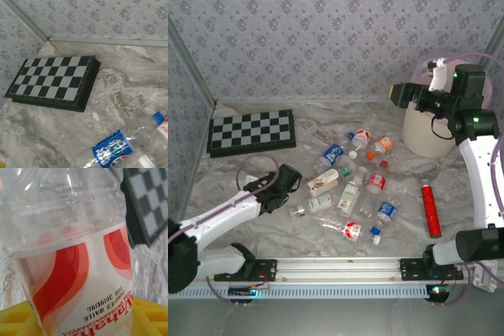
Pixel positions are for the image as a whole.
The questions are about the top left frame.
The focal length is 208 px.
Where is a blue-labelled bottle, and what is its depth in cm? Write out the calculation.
Pixel: (113, 149)
Endpoints: (110, 135), (124, 157)
Size in the image = sqrt((124 - 110)**2 + (157 - 135)**2) = 26 px
Real size ~ 5.4 cm
Distance from the camera = focal length * real size / size in the image = 208 * 5.4 / 26 = 43.2 cm
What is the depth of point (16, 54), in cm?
90.8
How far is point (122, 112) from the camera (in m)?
0.549
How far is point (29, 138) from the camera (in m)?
0.651
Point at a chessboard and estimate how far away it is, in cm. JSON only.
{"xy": [54, 80], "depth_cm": 69.4}
